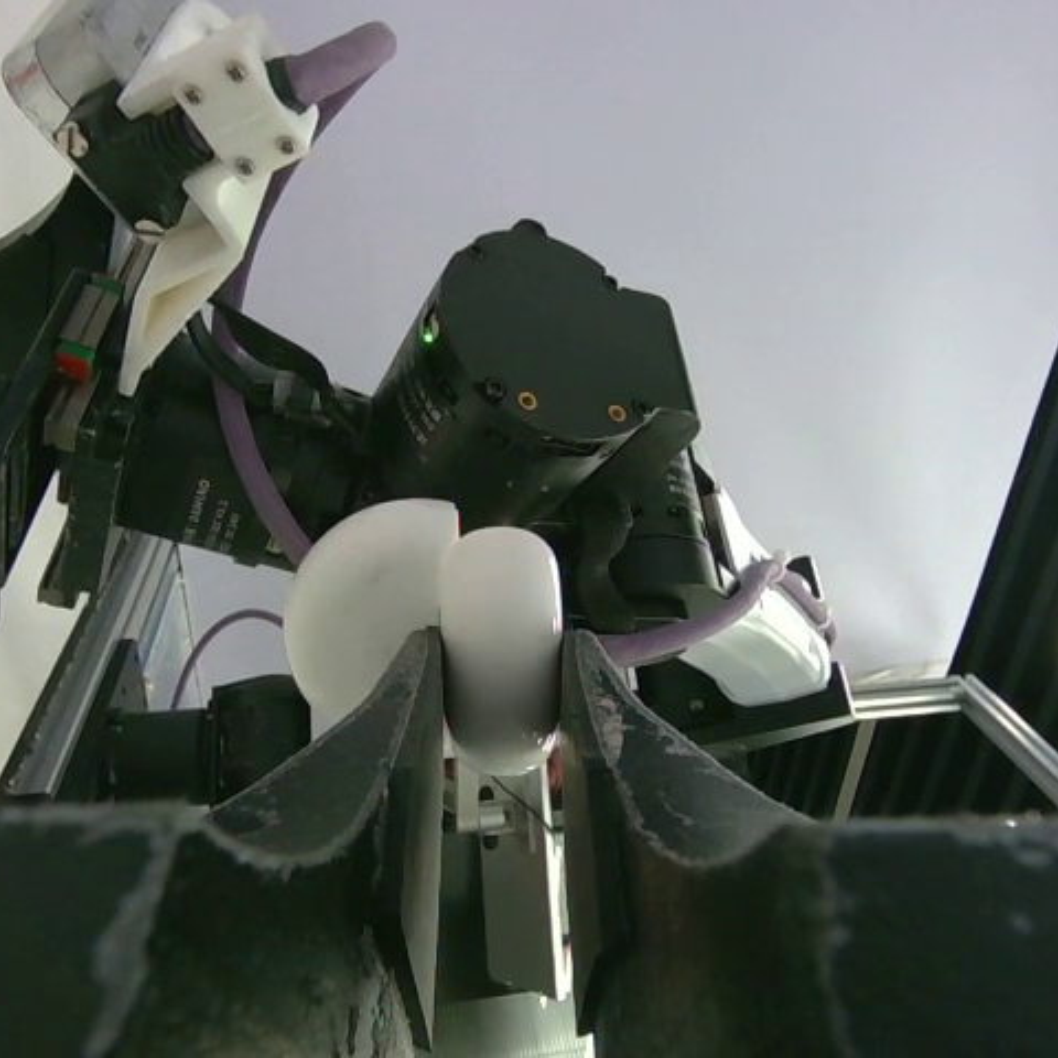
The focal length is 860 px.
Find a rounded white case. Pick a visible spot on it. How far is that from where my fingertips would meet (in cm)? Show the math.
Where the fingertips would meet: pixel (502, 638), depth ≈ 14.9 cm
Rounded white case: pixel (459, 629), depth ≈ 13.4 cm
Ahead = object depth - fingertip depth = 13.4 - 14.9 = -1.5 cm
Right of the fingertips ≈ -0.6 cm
Down from the fingertips ≈ -0.3 cm
Distance = sqrt(ahead^2 + right^2 + down^2) = sqrt((-1.5)^2 + (-0.6)^2 + (-0.3)^2) = 1.6 cm
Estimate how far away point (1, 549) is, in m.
0.179
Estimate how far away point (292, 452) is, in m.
0.224
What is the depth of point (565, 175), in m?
0.730
